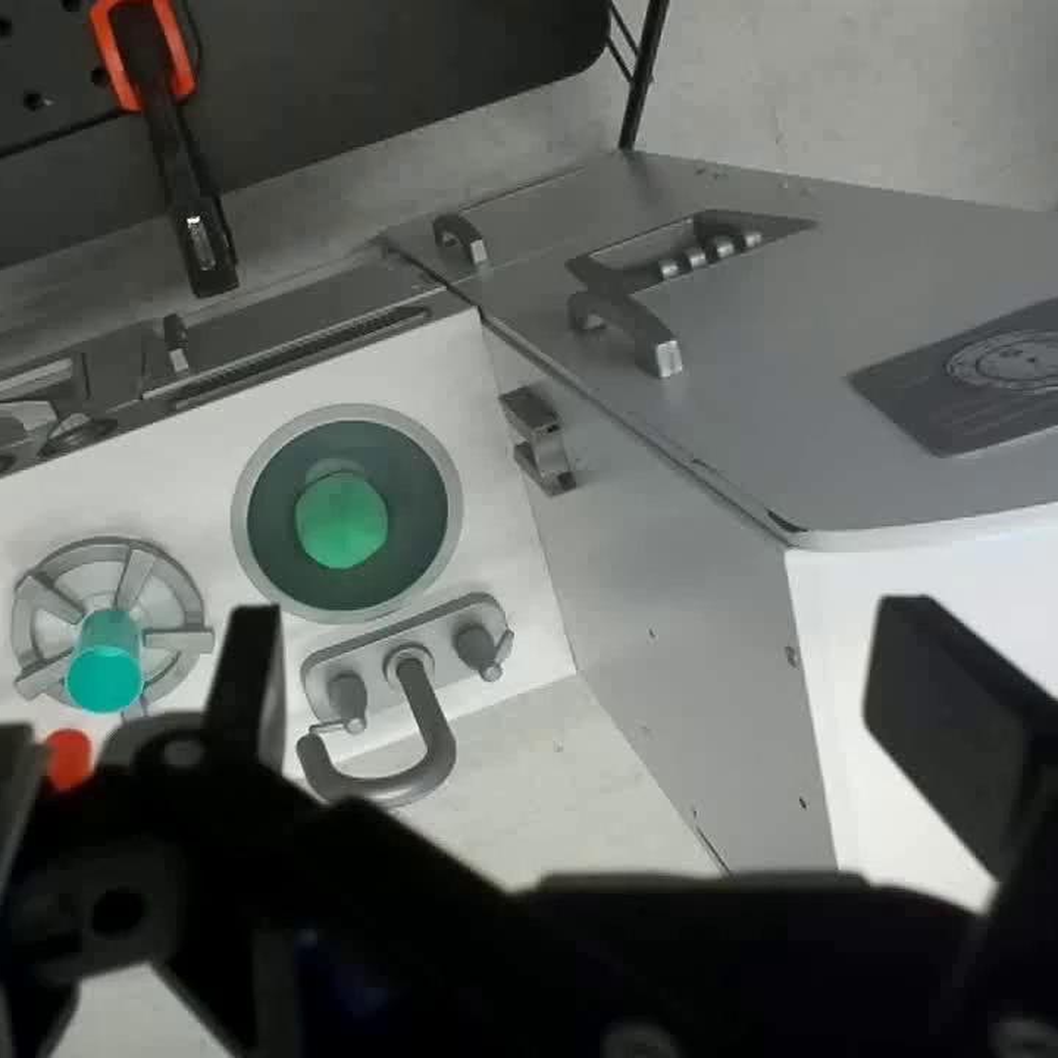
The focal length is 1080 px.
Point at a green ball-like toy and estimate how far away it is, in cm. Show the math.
Pixel: (340, 520)
Endpoints: (341, 470), (341, 570)
Size in pixels = 570 − 470 = 100 px
Real size ≈ 7.3 cm
Distance from the camera = focal length × real size / size in pixels = 1080 × 7.3 / 100 = 78.8 cm
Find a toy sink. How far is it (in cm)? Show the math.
Pixel: (415, 562)
Endpoints: (231, 513), (460, 513)
Size in pixels = 460 − 231 = 229 px
Real size ≈ 15.9 cm
Distance from the camera = focal length × real size / size in pixels = 1080 × 15.9 / 229 = 75.0 cm
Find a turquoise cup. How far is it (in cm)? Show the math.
Pixel: (103, 667)
Endpoints: (69, 661), (141, 661)
Size in pixels = 141 − 69 = 72 px
Real size ≈ 4.4 cm
Distance from the camera = focal length × real size / size in pixels = 1080 × 4.4 / 72 = 66.0 cm
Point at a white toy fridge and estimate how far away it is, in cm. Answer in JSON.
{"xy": [757, 406], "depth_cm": 45.9}
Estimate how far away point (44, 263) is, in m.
1.063
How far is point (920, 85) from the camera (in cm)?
114.6
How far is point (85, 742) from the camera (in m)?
0.766
